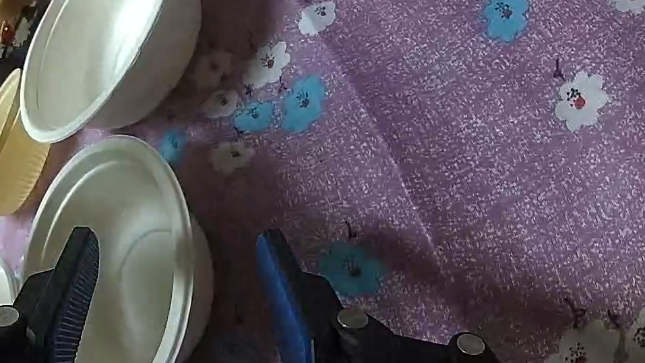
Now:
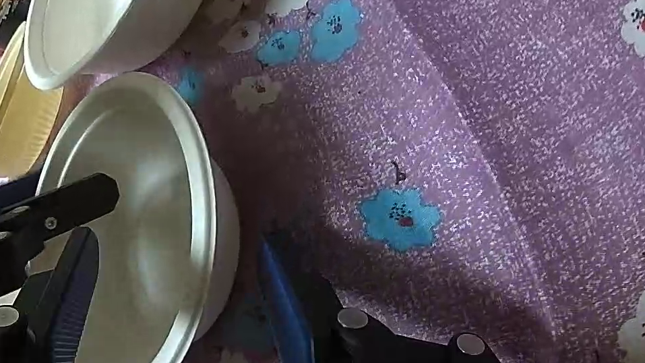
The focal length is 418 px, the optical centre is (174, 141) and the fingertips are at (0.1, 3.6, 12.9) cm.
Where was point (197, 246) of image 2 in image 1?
[177, 286]
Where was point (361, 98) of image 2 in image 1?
[322, 166]
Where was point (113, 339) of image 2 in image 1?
out of view
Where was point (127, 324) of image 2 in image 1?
[111, 355]
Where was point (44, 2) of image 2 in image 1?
[39, 54]
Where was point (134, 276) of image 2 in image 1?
[117, 316]
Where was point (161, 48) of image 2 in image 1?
[147, 109]
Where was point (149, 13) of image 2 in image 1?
[138, 77]
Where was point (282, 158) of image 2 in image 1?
[252, 215]
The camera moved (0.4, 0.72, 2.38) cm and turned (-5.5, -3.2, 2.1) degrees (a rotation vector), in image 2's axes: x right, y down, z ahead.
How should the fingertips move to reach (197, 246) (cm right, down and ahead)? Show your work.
Same point in image 1: (177, 286)
Lens distortion: small
Without the rotation = (177, 286) rotated by (5.5, 3.2, -2.1) degrees = (204, 242)
Shift in x = 204 - 197 = 7 px, too small to triangulate
Depth ≈ 11.8 cm
Right of the camera = (x - centre x) * depth / focal length = (197 - 174) * 11.8 / 418 = 0.6 cm
Down from the camera = (y - centre y) * depth / focal length = (246 - 141) * 11.8 / 418 = 3.0 cm
From the fingertips = (right, down, depth) - fingertips = (0.6, 3.0, 11.8) - (0.1, 3.6, 12.9) = (0.5, -0.6, -1.1) cm
Would the fingertips close on that exact spot? yes
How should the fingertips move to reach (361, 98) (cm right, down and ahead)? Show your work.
Same point in image 1: (322, 166)
Lens distortion: too large to triangulate
Depth ≈ 12.9 cm
Right of the camera ≈ 6.2 cm
Down from the camera ≈ -1.4 cm
From the fingertips = (right, down, depth) - fingertips = (6.2, -1.4, 12.9) - (0.1, 3.6, 12.9) = (6.1, -5.0, 0.0) cm
Would the fingertips close on that exact spot? no
